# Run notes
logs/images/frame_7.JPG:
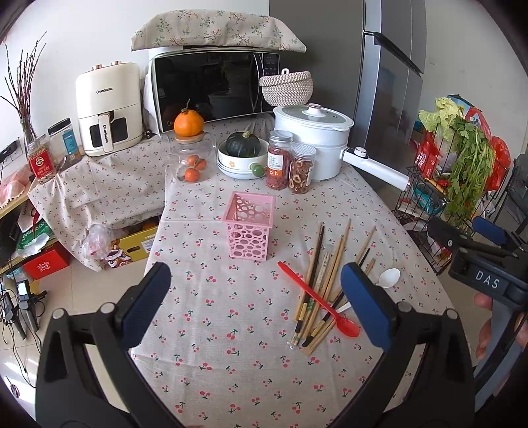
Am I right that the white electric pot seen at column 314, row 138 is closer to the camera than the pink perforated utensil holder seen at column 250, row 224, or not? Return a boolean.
false
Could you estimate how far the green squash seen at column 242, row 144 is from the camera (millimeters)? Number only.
527
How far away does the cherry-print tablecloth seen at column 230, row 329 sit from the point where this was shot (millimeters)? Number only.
260
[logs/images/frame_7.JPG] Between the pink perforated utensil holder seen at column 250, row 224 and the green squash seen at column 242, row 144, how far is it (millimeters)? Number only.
301
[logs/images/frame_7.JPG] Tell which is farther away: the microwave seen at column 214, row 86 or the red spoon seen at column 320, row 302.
microwave
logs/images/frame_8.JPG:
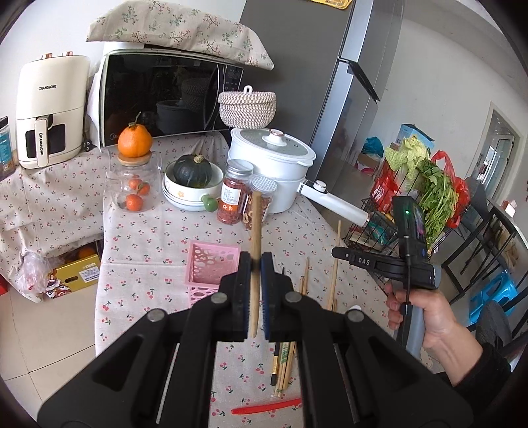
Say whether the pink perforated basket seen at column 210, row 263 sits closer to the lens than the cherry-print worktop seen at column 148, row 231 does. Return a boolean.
true
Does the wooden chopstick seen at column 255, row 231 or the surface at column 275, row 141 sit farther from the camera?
surface at column 275, row 141
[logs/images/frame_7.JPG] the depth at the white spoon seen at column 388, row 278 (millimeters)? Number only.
305
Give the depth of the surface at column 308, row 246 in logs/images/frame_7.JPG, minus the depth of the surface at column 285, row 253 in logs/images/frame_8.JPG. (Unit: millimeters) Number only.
-62
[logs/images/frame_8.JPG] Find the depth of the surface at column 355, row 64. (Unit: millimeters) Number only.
505
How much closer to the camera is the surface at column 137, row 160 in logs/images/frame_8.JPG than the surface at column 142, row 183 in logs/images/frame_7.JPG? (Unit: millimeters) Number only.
236
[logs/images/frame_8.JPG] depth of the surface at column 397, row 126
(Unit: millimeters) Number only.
2072
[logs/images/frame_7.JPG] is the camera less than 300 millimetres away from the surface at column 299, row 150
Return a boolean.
false
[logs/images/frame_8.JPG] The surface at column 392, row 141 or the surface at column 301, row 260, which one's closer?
surface at column 301, row 260
